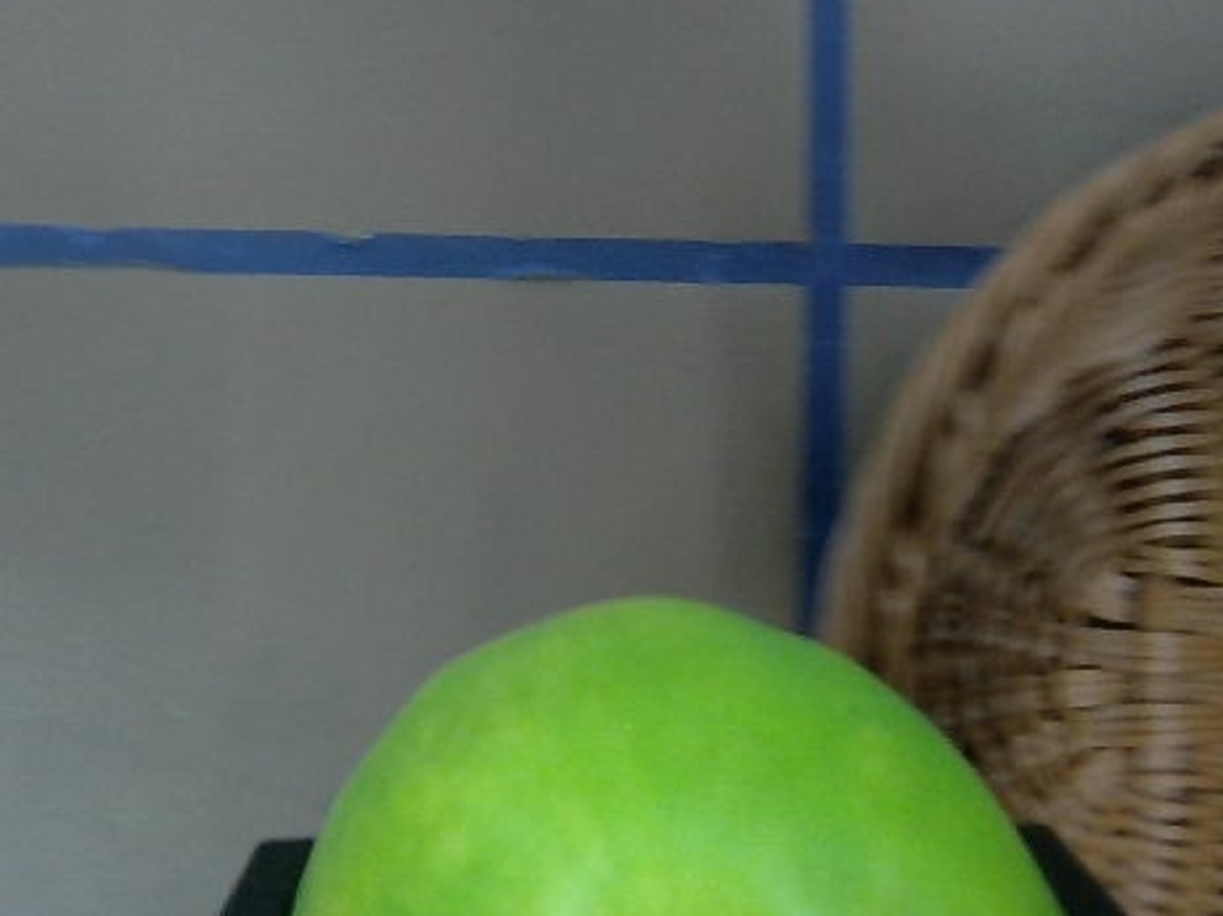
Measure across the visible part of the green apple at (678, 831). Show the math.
Physical size: about 7.4 cm
Edge pixels: (324, 831), (1015, 831)
Size in pixels = 1015 - 324 = 691 px
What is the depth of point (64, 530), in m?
0.27
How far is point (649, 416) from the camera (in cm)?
28.2
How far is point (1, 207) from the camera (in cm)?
27.3
